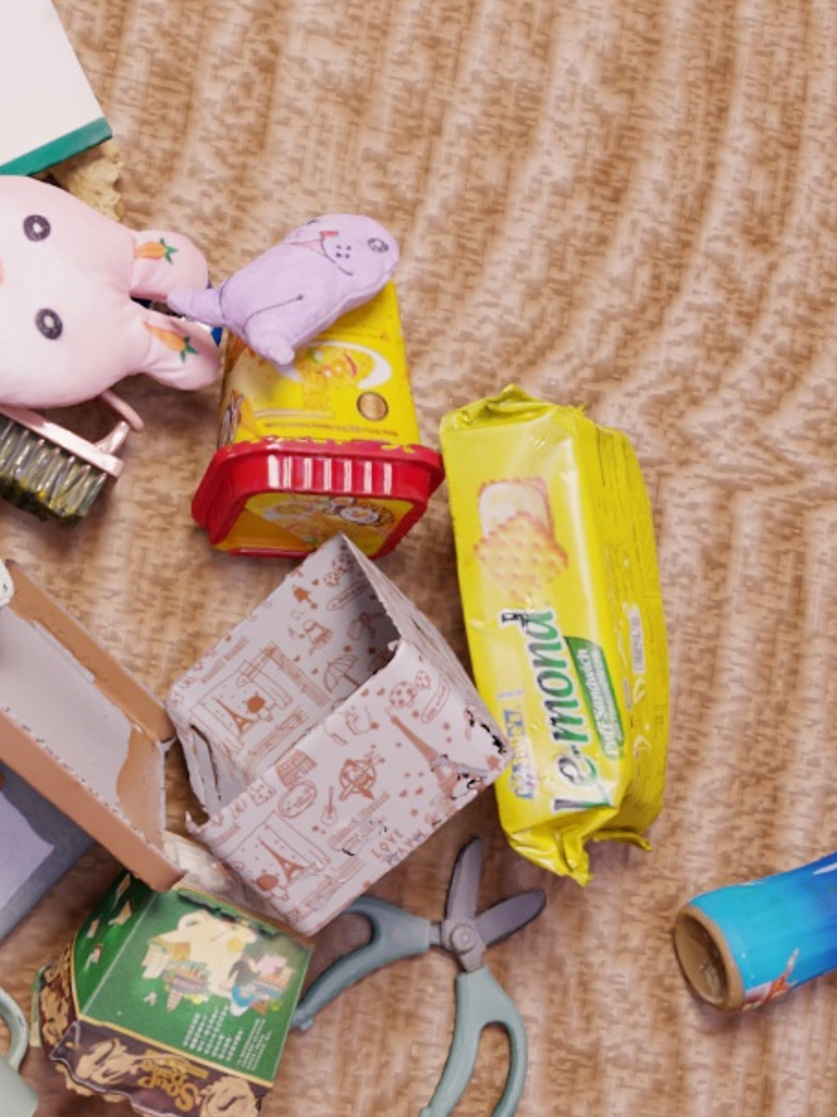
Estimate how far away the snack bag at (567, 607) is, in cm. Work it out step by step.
Opposite edges: (523, 391), (587, 883)
Physical span ≈ 24.9 cm
Span in pixels = √((587 − 523)² + (883 − 391)²) = 496 px
Focal length ≈ 1690 px
Distance = focal length × physical span / span in pixels = 1690 × 24.9 / 496 = 84.8 cm
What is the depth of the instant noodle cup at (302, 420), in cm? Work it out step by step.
Opposite edges: (388, 282), (387, 553)
Physical span ≈ 13.8 cm
Span in pixels = √((388 − 387)² + (553 − 282)²) = 271 px
Distance = focal length × physical span / span in pixels = 1690 × 13.8 / 271 = 86.1 cm
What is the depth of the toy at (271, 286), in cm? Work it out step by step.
Opposite edges: (198, 324), (385, 228)
Physical span ≈ 10.1 cm
Span in pixels = √((385 − 198)² + (324 − 228)²) = 210 px
Distance = focal length × physical span / span in pixels = 1690 × 10.1 / 210 = 81.3 cm
